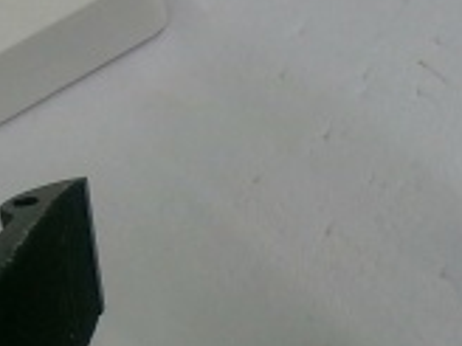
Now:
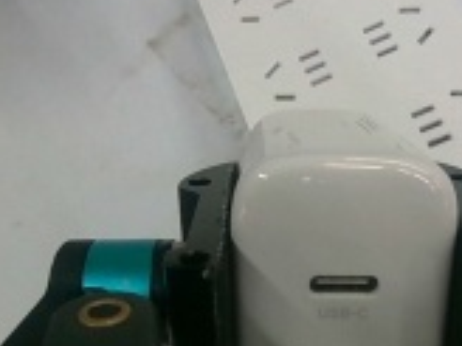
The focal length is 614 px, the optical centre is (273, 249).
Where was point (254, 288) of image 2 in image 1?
moved
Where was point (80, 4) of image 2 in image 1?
out of view
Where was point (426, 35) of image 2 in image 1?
out of view
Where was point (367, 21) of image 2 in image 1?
out of view
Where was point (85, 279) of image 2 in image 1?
on the gripper
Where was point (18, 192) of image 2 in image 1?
out of view
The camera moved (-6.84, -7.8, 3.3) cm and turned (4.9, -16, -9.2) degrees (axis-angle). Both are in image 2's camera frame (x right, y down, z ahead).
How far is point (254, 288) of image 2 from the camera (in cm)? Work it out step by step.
Same point in image 1: it moved, so can't triangulate
Estimated depth: about 9.6 cm
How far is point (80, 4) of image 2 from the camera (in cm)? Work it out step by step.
Same point in image 1: out of view, so can't triangulate
Estimated depth: about 30.6 cm
